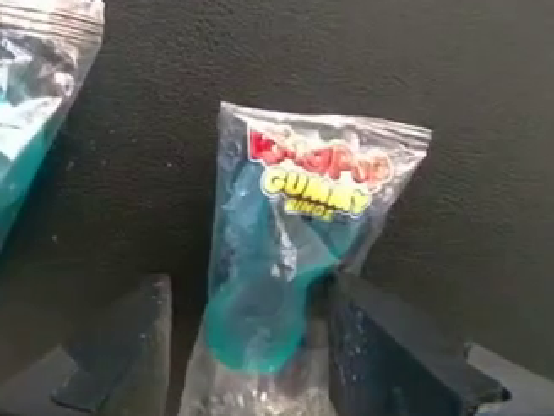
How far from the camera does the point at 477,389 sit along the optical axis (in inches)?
2.58

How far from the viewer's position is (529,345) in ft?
0.389

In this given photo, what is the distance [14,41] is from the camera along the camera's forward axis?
0.274 ft

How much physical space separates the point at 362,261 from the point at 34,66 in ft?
0.226

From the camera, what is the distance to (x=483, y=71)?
0.103 metres

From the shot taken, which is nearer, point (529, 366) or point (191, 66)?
point (191, 66)

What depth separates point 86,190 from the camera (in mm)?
98

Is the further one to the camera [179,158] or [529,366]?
[529,366]

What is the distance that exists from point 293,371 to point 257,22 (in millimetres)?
65

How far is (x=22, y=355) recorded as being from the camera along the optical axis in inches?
4.09

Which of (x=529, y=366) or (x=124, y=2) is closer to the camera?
(x=124, y=2)

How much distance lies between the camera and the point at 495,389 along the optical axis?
66 millimetres

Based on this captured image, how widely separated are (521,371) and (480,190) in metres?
0.044

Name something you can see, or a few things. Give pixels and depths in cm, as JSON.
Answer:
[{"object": "blue gummy packet", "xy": [291, 264], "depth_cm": 9.8}]

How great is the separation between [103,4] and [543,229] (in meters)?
0.092

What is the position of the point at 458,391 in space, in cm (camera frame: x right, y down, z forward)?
(2.0, 2.1, 6.5)

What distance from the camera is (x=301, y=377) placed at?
10.8cm

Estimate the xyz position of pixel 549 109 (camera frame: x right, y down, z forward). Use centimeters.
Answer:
(4.9, -1.8, 10.7)
